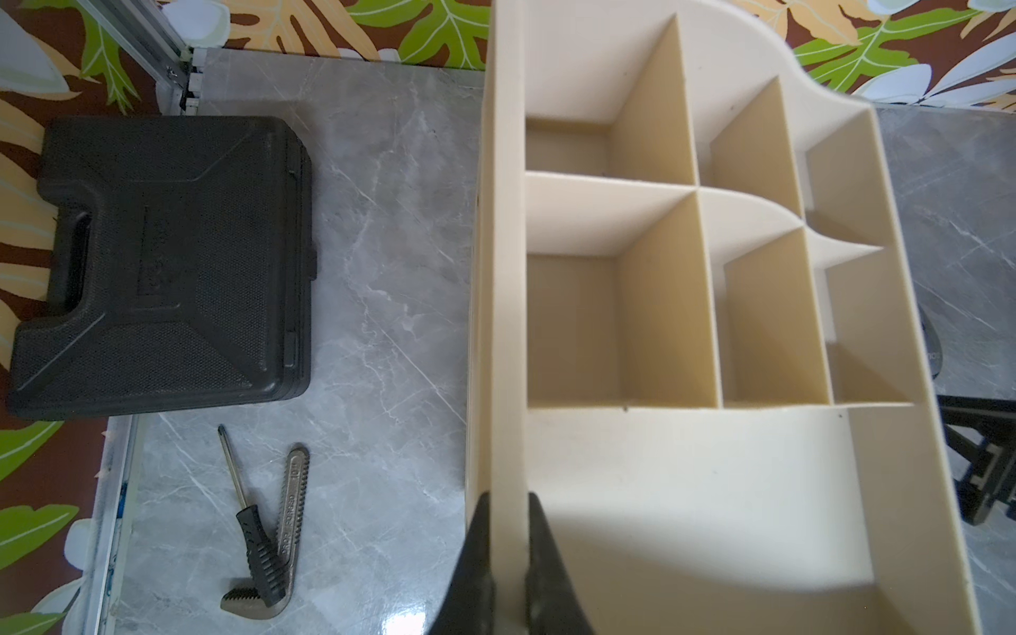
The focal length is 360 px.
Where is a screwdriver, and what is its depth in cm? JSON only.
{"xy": [262, 556], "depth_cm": 28.8}
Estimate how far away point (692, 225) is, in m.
0.12
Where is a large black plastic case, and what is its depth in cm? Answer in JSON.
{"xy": [174, 325], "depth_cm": 27.2}
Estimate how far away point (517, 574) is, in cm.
7.0
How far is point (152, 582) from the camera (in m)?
0.29
